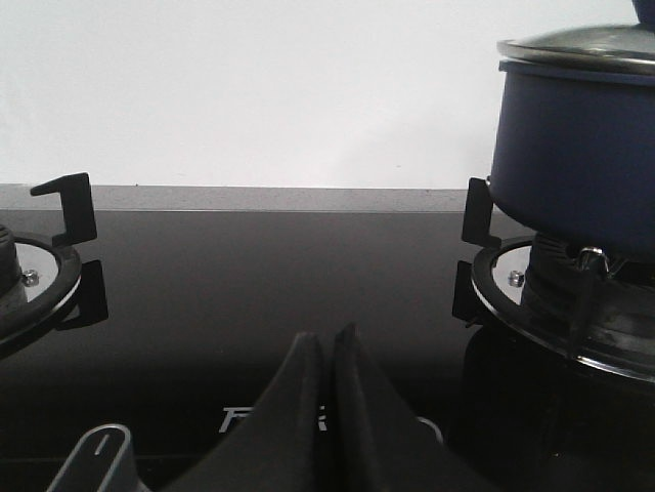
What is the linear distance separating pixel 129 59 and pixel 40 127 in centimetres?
12.1

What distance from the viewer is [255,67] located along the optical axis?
517 mm

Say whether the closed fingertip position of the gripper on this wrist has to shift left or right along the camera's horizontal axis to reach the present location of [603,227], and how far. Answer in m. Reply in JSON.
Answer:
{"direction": "right", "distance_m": 0.134}

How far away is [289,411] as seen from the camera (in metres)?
0.079

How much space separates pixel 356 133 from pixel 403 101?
60 millimetres

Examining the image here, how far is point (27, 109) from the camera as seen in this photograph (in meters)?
0.523

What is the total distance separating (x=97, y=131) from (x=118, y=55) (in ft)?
0.271

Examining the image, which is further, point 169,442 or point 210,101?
point 210,101

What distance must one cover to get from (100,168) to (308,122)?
231 millimetres

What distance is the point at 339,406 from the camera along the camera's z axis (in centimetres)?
9.7

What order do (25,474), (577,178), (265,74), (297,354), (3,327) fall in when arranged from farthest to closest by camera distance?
(265,74) → (3,327) → (577,178) → (25,474) → (297,354)

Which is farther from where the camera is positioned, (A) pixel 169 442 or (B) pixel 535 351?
(B) pixel 535 351

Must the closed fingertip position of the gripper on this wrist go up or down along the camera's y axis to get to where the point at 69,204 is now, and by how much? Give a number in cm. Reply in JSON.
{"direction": "up", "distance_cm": 5.0}

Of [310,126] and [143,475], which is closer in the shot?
[143,475]

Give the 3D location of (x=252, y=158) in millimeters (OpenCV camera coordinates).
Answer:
(-83, -74, 554)

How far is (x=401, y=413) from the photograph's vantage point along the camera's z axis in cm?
8.1

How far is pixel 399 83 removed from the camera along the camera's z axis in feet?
1.742

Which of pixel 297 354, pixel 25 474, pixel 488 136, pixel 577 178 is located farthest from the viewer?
pixel 488 136

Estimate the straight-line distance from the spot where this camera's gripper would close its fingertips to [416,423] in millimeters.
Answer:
40

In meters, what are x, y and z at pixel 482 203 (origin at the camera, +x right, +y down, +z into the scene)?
(0.128, -0.018, 0.418)

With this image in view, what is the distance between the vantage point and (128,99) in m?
0.524

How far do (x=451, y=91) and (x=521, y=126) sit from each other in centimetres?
27.7

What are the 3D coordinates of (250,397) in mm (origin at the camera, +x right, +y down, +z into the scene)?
(-38, 84, 248)

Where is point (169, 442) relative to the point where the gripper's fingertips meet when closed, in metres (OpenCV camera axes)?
(-0.068, 0.061, 0.104)

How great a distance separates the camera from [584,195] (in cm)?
24.9

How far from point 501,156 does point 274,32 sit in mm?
301

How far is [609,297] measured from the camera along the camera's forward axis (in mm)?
269
